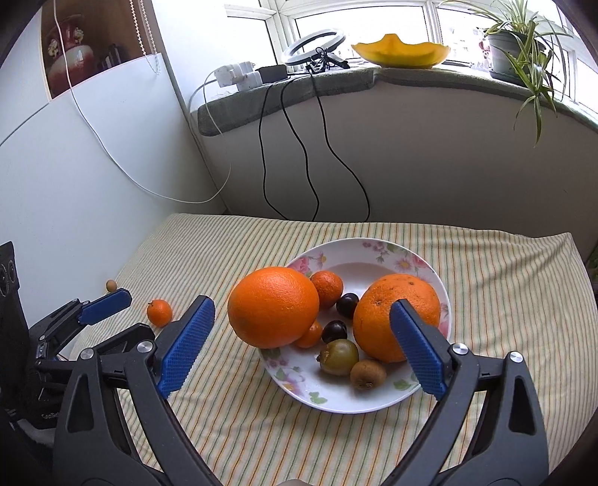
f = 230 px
The small brown fruit near (110, 285) is at a depth of 13 in.
The z-distance from the camera to the white floral plate near (378, 251) is 9 in.
Comparing how far the spot at (368, 125) and the yellow fruit shell near (400, 51) are from the camera, the farther is the spot at (368, 125).
The camera depth at the small tangerine near (160, 312) is 10 in.
The photo places the spot at (474, 207) at a depth of 15 in.
In the comparison between the spot at (395, 233) and the spot at (305, 102), the closer to the camera is the spot at (395, 233).
